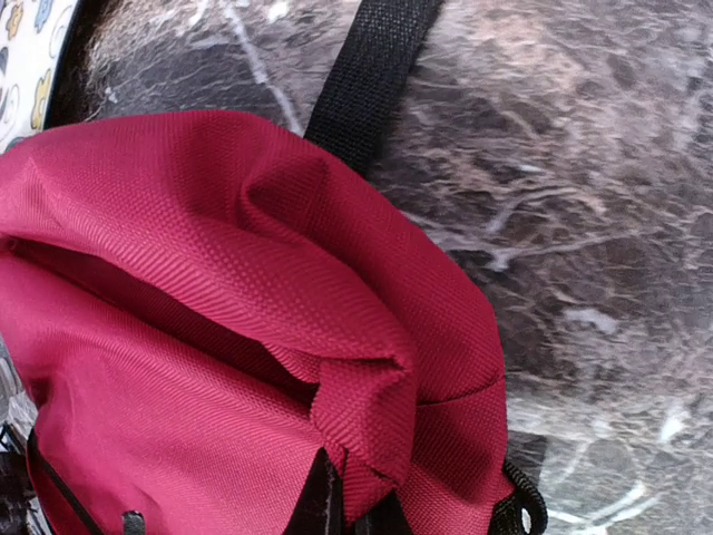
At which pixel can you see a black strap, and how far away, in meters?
(373, 67), 0.098 meters

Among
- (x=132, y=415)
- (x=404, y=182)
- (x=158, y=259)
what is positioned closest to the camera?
(x=158, y=259)

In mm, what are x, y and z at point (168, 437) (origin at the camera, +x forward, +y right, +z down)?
(128, -69, 66)

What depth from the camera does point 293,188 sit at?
85mm

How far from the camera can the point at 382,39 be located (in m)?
0.095

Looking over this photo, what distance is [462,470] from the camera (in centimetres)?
7.9

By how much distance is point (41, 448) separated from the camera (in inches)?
6.15

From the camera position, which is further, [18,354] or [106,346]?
[18,354]

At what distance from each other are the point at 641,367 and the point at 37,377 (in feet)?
0.864

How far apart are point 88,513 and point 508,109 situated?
260 millimetres

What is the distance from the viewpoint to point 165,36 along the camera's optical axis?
13.1 cm

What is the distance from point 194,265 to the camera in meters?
0.070

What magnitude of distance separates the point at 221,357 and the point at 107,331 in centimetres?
4.6

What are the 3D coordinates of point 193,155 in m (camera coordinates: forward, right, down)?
(0.077, -0.034, -0.025)

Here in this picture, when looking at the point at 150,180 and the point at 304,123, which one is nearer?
the point at 150,180

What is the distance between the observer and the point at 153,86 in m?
0.137

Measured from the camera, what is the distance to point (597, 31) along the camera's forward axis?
0.238ft

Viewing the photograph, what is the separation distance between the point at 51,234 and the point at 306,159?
0.271ft
